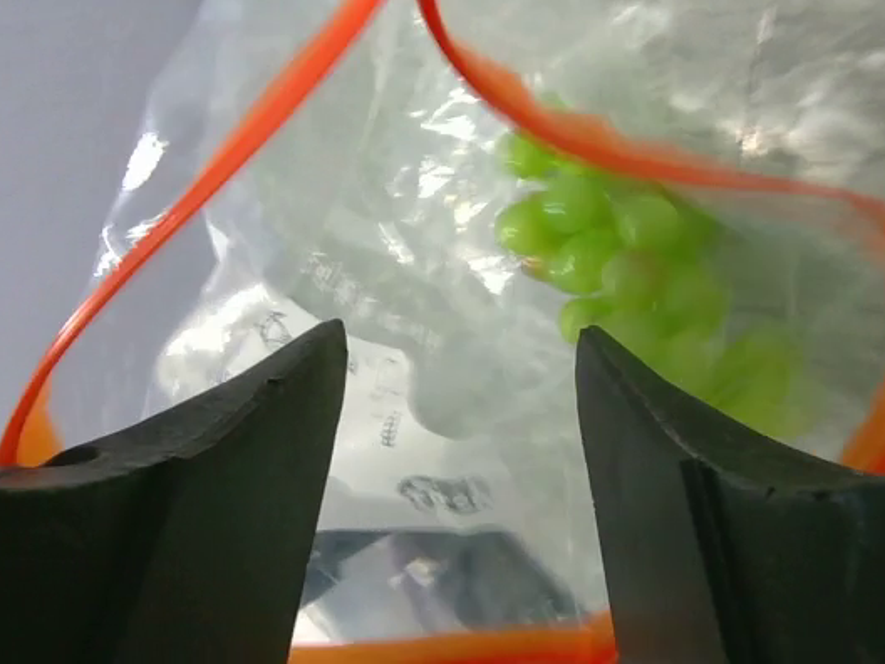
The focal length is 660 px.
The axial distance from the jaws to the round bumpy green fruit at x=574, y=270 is 3 centimeters.
